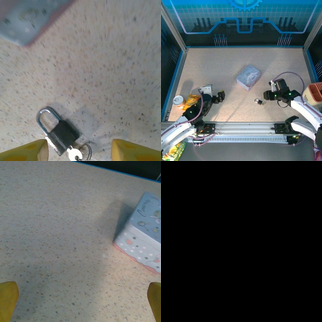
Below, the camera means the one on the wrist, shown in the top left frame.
**Question:** How much more must the gripper move forward for its fingers to be level with the tin @ column 20, row 19? Give it in millimeters. Digits only.
**Answer:** 107

**Question:** Need to align with the tin @ column 20, row 19: what's my horizontal and vertical correction? Give it in millimeters.
**Answer:** 63 to the left / 73 up

